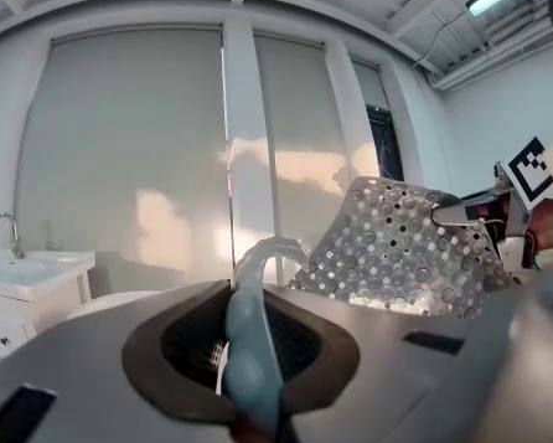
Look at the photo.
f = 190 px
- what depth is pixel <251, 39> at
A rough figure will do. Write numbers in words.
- Three feet
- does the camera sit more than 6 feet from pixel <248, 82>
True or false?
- False
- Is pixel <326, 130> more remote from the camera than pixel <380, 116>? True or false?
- False
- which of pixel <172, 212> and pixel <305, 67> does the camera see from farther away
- Pixel <305, 67>
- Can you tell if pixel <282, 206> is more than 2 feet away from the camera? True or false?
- True
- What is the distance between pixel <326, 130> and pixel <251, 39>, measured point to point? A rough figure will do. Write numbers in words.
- Three feet
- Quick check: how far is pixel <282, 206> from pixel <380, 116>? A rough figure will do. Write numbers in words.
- Five feet
